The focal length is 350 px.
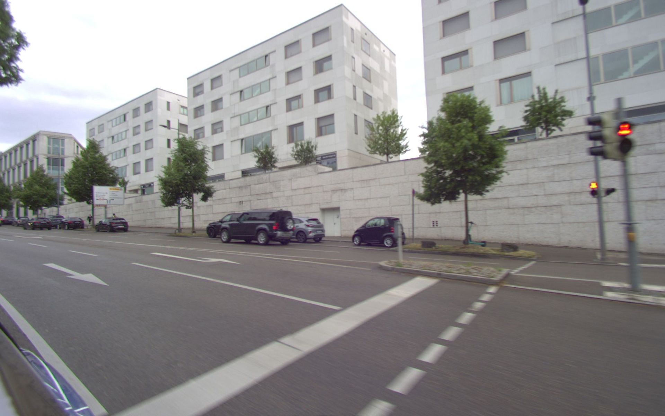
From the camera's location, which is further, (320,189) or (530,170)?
(320,189)

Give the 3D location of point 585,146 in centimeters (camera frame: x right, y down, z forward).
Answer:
(1381, -314, 1848)

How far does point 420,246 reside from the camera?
1918 centimetres

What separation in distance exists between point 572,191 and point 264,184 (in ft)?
77.1

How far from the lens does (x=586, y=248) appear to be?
60.0 ft

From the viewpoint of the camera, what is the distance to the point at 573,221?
18.7 meters

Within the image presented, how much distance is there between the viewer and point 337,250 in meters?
18.3

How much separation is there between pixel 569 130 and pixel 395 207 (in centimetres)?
1241

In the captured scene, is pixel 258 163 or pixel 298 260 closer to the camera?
pixel 298 260

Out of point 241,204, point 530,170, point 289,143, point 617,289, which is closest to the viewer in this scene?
point 617,289

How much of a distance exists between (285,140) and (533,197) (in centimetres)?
2508

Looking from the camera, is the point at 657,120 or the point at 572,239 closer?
the point at 572,239

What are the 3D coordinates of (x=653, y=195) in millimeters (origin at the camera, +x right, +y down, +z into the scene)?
(15947, -544, 16909)

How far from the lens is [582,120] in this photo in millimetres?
22577

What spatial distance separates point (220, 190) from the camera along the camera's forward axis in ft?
118

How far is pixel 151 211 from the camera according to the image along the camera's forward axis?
1715 inches

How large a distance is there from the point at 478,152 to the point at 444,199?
8.83ft

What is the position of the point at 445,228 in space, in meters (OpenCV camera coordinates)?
(7.73, 1.41, 22.54)

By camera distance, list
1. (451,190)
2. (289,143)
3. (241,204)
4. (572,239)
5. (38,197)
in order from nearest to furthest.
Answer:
(451,190), (572,239), (241,204), (289,143), (38,197)

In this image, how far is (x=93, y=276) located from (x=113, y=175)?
3733 cm

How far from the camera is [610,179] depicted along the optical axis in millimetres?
17853

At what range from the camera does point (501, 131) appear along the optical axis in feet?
51.3

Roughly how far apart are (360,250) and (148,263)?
10451 mm
